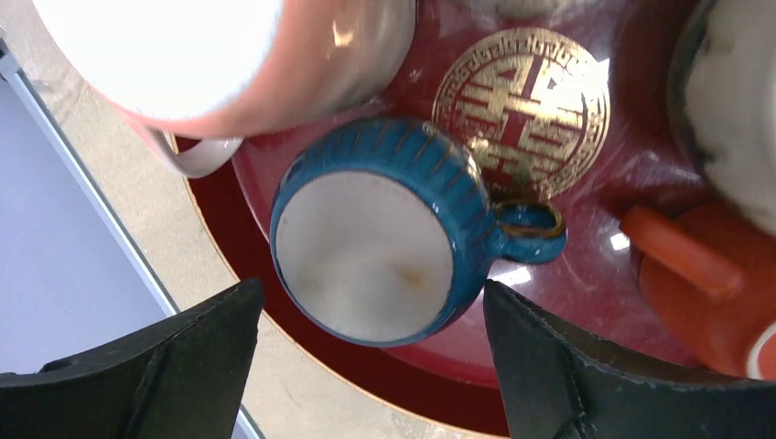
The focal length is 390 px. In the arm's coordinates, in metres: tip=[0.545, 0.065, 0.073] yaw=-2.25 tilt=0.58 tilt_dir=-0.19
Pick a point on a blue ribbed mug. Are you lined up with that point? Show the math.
Blue ribbed mug: at (375, 247)
Where the gripper would land: (373, 287)
Error right in the image ≈ 0.007 m
Error up in the image ≈ 0.023 m
Image right, in the arm's axes = (cos(yaw), sin(yaw)) = (cos(-2.25), sin(-2.25)) = (-0.628, -0.778)
Image up, in the arm's axes = (-sin(yaw), cos(yaw)) = (0.778, -0.628)
Move = error right * image right + error up * image up = 0.007 * (-0.628, -0.778) + 0.023 * (0.778, -0.628) = (0.013, -0.020) m
Target = tip + move = (0.545, 0.065) + (0.013, -0.020) = (0.558, 0.045) m
Distance to move = sqrt(0.013^2 + (-0.020)^2) = 0.024 m
Lined up (within 0.02 m)? 0.024 >= 0.02, so no
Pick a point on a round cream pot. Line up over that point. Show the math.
Round cream pot: at (732, 101)
Where the gripper would land: (373, 287)
Error right in the image ≈ 0.094 m
Error up in the image ≈ 0.070 m
Image right, in the arm's axes = (cos(yaw), sin(yaw)) = (cos(-2.25), sin(-2.25)) = (-0.628, -0.778)
Image up, in the arm's axes = (-sin(yaw), cos(yaw)) = (0.778, -0.628)
Move = error right * image right + error up * image up = 0.094 * (-0.628, -0.778) + 0.070 * (0.778, -0.628) = (-0.005, -0.117) m
Target = tip + move = (0.545, 0.065) + (-0.005, -0.117) = (0.540, -0.052) m
Distance to move = sqrt((-0.005)^2 + (-0.117)^2) = 0.117 m
Lined up before moving (within 0.02 m)? 0.117 >= 0.02, so no
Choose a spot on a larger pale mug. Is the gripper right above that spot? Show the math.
Larger pale mug: at (229, 55)
Where the gripper would land: (373, 287)
Error right in the image ≈ -0.016 m
Error up in the image ≈ 0.078 m
Image right, in the arm's axes = (cos(yaw), sin(yaw)) = (cos(-2.25), sin(-2.25)) = (-0.628, -0.778)
Image up, in the arm's axes = (-sin(yaw), cos(yaw)) = (0.778, -0.628)
Move = error right * image right + error up * image up = -0.016 * (-0.628, -0.778) + 0.078 * (0.778, -0.628) = (0.071, -0.037) m
Target = tip + move = (0.545, 0.065) + (0.071, -0.037) = (0.616, 0.028) m
Distance to move = sqrt(0.071^2 + (-0.037)^2) = 0.080 m
Lined up (within 0.02 m)? 0.080 >= 0.02, so no
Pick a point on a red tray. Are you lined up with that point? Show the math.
Red tray: at (631, 165)
Where the gripper would land: (373, 287)
Error right in the image ≈ 0.092 m
Error up in the image ≈ 0.044 m
Image right, in the arm's axes = (cos(yaw), sin(yaw)) = (cos(-2.25), sin(-2.25)) = (-0.628, -0.778)
Image up, in the arm's axes = (-sin(yaw), cos(yaw)) = (0.778, -0.628)
Move = error right * image right + error up * image up = 0.092 * (-0.628, -0.778) + 0.044 * (0.778, -0.628) = (-0.024, -0.099) m
Target = tip + move = (0.545, 0.065) + (-0.024, -0.099) = (0.521, -0.034) m
Distance to move = sqrt((-0.024)^2 + (-0.099)^2) = 0.102 m
Lined up (within 0.02 m)? 0.102 >= 0.02, so no
